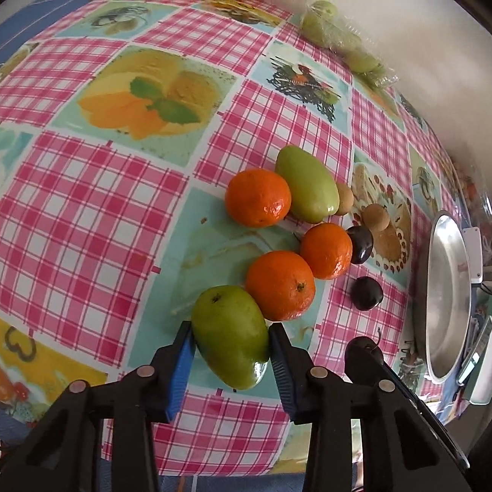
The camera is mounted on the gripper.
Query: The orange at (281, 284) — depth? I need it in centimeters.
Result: about 11.4 cm
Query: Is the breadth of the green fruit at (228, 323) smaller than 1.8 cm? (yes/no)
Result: no
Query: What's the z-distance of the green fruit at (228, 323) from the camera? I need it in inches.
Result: about 4.0 in
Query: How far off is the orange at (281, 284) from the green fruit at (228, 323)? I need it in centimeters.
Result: about 3.4 cm
